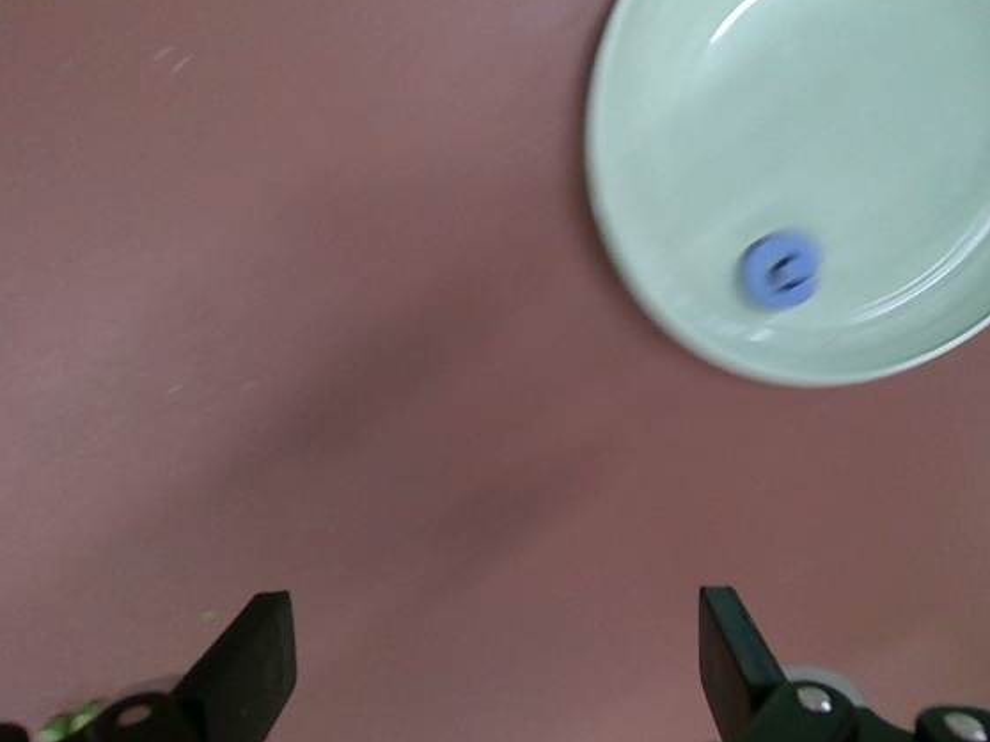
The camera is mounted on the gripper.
<question>Check the wrist cam and decide if the hand goes up or down to aim at the mint green plate at pixel (966, 84).
1. up
2. down</question>
<answer>1</answer>
<question>what's the forward distance to the mint green plate at pixel (966, 84) from the fingertips along the gripper's pointing direction
1. 6.1 centimetres
2. 11.7 centimetres
3. 3.2 centimetres
4. 22.3 centimetres</question>
<answer>2</answer>
<question>lateral offset of the mint green plate at pixel (966, 84) from the end effector's fingertips.
1. right: 17.7 centimetres
2. left: 17.7 centimetres</question>
<answer>1</answer>
